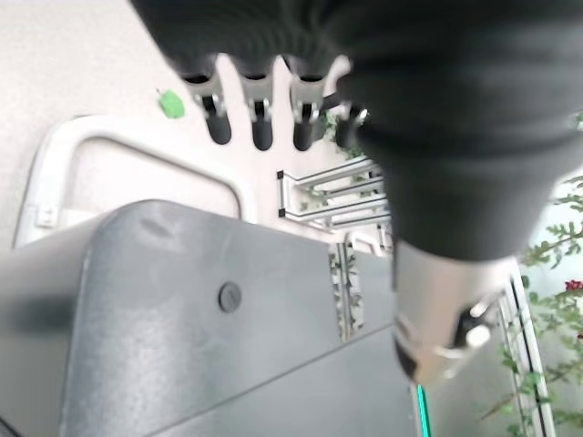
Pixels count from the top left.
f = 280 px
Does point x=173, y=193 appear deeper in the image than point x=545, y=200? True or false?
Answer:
true
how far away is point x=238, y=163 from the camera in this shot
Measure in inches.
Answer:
about 36.7 in
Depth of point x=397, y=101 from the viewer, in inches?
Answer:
about 3.1 in
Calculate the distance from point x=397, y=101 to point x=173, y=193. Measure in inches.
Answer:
about 27.9 in
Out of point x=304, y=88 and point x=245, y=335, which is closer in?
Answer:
point x=304, y=88
